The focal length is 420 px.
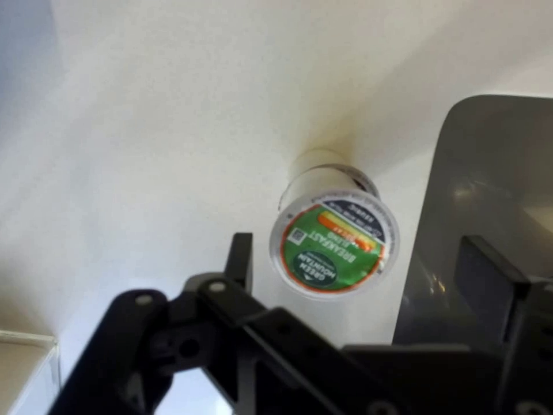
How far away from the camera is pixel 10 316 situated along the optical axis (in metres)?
0.284

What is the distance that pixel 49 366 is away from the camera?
0.941 ft

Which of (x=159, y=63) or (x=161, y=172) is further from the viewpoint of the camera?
(x=161, y=172)

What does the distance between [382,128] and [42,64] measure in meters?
0.184

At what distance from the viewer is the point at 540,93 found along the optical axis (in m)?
0.229

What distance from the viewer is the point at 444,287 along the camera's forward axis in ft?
0.926

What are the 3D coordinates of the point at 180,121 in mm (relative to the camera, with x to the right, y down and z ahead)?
(-53, -48, 233)

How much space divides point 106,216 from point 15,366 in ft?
0.371

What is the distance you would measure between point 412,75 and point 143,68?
141 millimetres

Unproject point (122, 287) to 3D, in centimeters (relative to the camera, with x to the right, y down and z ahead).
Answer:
(-10.1, 5.3, 27.6)

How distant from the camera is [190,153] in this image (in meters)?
0.240

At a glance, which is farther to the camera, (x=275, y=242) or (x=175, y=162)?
(x=175, y=162)

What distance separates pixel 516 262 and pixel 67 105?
11.33 inches

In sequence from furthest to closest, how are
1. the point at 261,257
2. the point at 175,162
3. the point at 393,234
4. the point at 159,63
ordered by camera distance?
1. the point at 261,257
2. the point at 175,162
3. the point at 159,63
4. the point at 393,234

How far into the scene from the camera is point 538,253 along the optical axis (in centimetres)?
27.2

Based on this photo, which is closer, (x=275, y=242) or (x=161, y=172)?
(x=275, y=242)

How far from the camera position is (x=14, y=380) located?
0.835ft

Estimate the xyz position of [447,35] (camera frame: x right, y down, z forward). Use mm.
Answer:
(87, -88, 216)

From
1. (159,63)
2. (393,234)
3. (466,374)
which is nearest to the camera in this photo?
(466,374)

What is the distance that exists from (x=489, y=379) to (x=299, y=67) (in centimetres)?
17.6

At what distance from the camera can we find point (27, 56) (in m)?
0.220

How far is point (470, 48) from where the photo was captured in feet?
0.717

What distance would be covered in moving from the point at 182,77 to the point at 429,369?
7.40 inches
